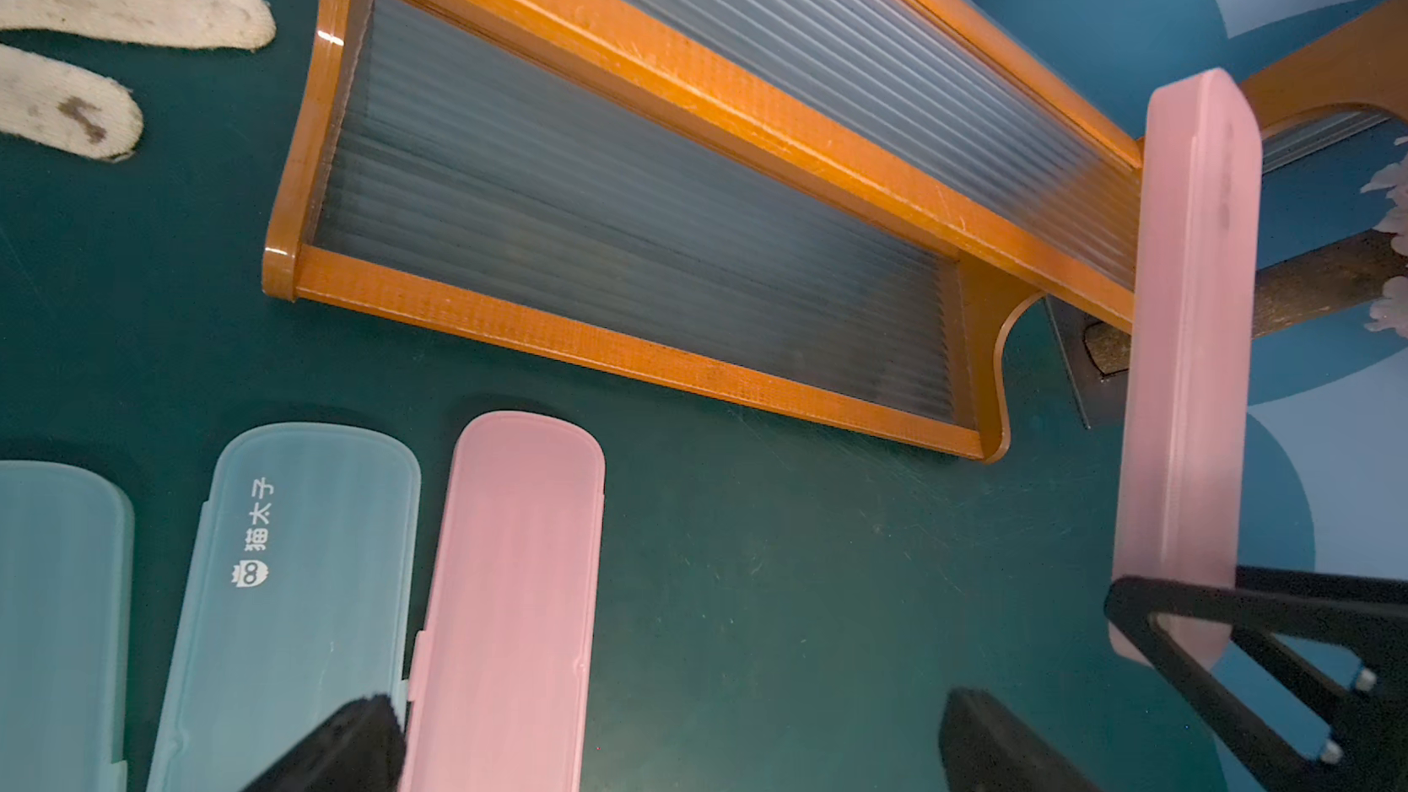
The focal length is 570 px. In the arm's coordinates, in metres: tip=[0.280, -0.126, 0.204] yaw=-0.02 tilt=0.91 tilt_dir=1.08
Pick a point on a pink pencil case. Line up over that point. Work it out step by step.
Pink pencil case: pixel (1185, 361)
Spot straight below the gripper: (461, 624)
Gap right in the picture ≈ 0.204 m
Gap up in the picture ≈ 0.087 m
Picture right, in the arm's axes = (cos(yaw), sin(yaw)) = (cos(-0.02), sin(-0.02)) = (1.000, -0.020)
Picture up, in the arm's axes = (-sin(yaw), cos(yaw)) = (0.020, 1.000)
Move = gap right · picture right + gap up · picture up = 0.204 · (1.000, -0.020) + 0.087 · (0.020, 1.000) = (0.206, 0.083) m
New position = tip + move = (0.280, -0.126) + (0.206, 0.083) = (0.486, -0.043) m
Length of the move = √(0.206² + 0.083²) = 0.222 m
Already lined up (within 0.02 m)? 0.222 ≥ 0.02, so no
